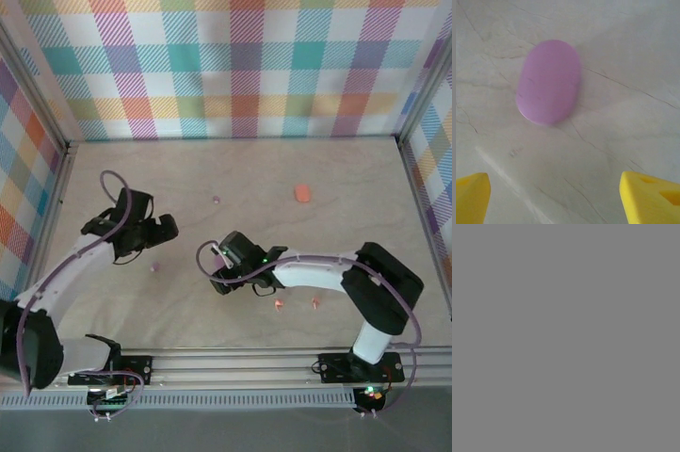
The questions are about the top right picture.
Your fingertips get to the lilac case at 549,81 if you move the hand 0.3 centimetres to the left, 3.5 centimetres up and 5.5 centimetres forward.
